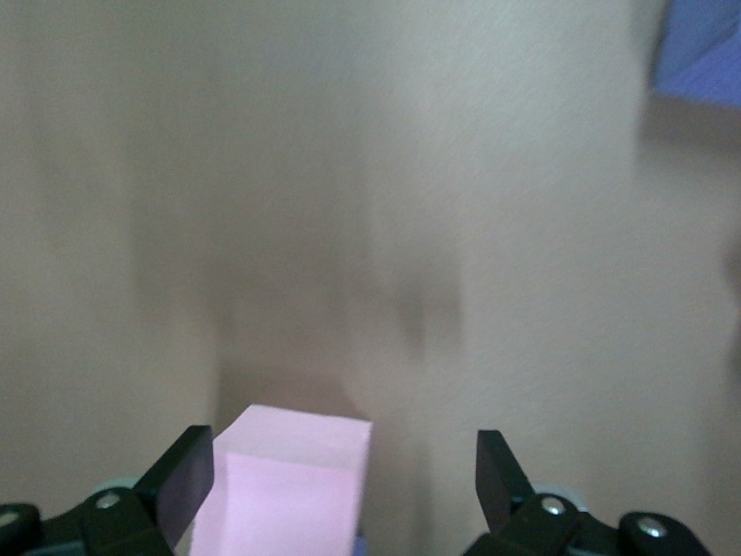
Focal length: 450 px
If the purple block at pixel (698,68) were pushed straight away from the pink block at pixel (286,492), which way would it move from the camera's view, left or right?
Right
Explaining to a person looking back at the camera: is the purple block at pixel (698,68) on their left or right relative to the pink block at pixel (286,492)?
Left
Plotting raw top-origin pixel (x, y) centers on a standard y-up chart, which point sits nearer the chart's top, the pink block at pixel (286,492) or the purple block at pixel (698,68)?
The pink block
